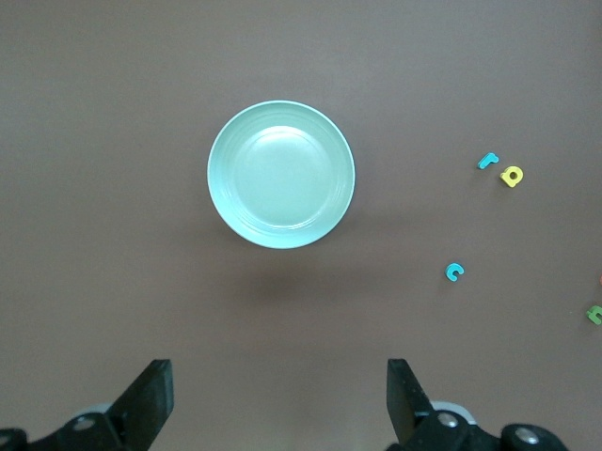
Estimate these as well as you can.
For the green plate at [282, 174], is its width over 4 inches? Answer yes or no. yes
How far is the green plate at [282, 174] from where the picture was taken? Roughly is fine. approx. 0.51 metres
